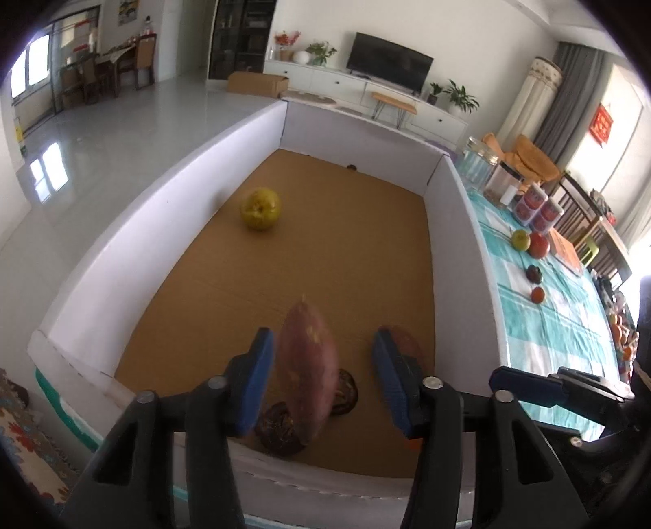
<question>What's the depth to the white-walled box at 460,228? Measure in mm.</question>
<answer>About 259 millimetres</answer>
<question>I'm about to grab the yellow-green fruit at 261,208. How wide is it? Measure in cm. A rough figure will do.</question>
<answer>About 4 centimetres</answer>
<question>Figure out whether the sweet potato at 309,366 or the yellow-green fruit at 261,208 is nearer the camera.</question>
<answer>The sweet potato</answer>
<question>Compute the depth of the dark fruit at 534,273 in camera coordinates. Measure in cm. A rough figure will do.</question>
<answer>About 37 centimetres</answer>
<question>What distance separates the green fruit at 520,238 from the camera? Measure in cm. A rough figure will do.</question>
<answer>About 41 centimetres</answer>
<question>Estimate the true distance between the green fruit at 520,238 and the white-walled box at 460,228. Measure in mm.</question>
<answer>About 304 millimetres</answer>
